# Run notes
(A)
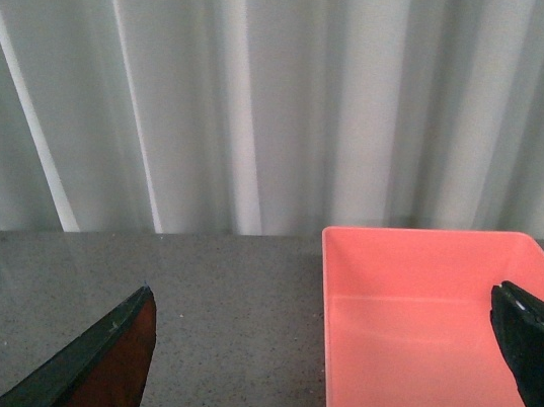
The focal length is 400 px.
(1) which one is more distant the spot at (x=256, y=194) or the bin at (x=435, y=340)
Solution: It would be the spot at (x=256, y=194).
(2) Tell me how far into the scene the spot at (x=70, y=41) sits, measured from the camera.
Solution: 55.5 cm from the camera.
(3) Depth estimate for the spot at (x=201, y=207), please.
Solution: Around 68.8 cm.
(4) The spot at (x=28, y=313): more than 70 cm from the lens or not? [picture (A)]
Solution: No.
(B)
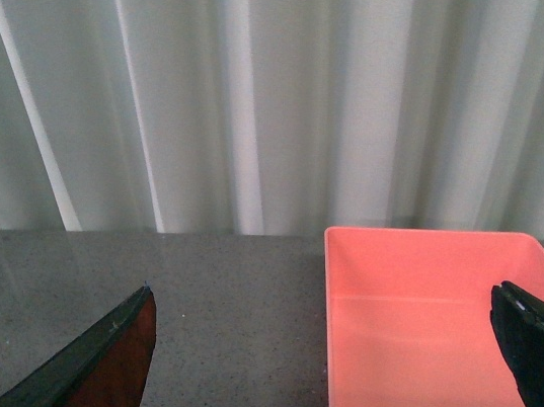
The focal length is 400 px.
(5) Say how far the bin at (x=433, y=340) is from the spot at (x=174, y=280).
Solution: roughly 34.1 cm
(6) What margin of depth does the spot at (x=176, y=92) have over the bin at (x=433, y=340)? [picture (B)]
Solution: Close to 12.3 cm.
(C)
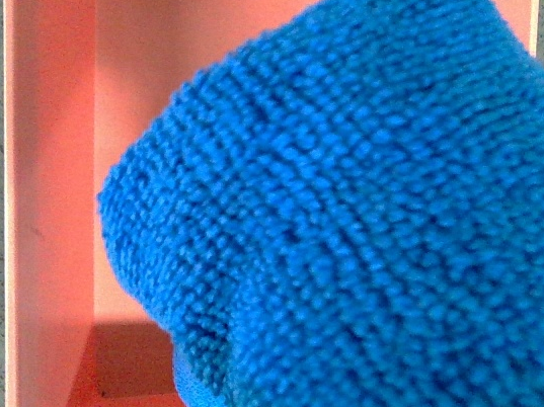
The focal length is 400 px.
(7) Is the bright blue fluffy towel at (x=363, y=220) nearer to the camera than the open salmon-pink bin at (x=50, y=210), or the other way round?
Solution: Should be the bright blue fluffy towel.
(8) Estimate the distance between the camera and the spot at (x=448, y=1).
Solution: 7.1 cm or so.
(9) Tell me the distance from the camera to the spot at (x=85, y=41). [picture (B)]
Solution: The camera is 56.2 cm from the spot at (x=85, y=41).
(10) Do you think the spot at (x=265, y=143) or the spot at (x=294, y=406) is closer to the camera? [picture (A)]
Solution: It's the spot at (x=294, y=406).
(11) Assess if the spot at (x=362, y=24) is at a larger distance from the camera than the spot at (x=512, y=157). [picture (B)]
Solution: No.
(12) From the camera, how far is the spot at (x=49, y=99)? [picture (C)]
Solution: The depth is 18.7 cm.
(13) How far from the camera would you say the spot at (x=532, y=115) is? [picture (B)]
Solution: It's 57.5 cm away.
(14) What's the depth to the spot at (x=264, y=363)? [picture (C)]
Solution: About 5.8 cm.
